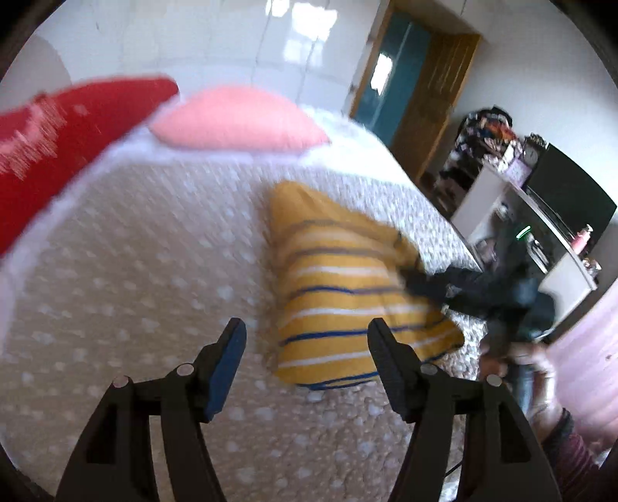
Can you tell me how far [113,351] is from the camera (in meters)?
0.167

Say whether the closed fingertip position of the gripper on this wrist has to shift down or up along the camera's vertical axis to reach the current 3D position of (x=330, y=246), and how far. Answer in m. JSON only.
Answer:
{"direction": "up", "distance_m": 0.048}

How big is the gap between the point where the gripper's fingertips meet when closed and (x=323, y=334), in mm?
76

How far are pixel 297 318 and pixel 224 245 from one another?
0.546 ft

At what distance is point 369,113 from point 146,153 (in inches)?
119.95

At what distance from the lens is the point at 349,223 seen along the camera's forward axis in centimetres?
30.1

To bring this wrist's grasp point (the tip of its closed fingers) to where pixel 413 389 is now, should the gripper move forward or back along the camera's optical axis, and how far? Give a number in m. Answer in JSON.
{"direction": "back", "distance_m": 0.066}

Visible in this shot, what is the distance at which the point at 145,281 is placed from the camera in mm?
237

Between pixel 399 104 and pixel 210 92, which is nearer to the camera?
pixel 210 92

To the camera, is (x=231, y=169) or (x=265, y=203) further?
(x=231, y=169)

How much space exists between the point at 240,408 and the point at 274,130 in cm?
52.0

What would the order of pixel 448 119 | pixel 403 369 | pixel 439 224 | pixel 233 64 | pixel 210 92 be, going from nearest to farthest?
pixel 403 369 → pixel 210 92 → pixel 439 224 → pixel 233 64 → pixel 448 119

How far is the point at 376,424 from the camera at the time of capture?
7.57 inches

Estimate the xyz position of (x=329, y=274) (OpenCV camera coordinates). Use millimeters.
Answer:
(21, 15, 232)

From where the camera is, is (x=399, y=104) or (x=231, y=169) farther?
(x=399, y=104)

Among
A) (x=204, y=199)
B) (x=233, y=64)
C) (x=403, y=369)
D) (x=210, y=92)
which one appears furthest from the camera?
(x=233, y=64)

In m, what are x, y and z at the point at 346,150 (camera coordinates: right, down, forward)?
(0.137, -0.381, 0.761)

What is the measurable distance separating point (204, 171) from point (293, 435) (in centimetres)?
47.6

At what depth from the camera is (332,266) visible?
23.9 centimetres

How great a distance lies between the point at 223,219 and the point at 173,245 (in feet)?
0.298

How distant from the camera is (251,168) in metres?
0.487

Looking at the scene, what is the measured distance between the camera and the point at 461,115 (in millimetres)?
1721

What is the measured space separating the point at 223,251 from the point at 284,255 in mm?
99

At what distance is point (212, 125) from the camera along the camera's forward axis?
1.401 ft

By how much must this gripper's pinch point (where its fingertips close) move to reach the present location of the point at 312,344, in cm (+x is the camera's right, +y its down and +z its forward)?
(0.5, 3.8, 6.2)

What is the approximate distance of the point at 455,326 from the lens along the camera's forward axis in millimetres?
246

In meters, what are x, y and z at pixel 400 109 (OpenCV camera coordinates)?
(1.286, -2.069, 2.628)
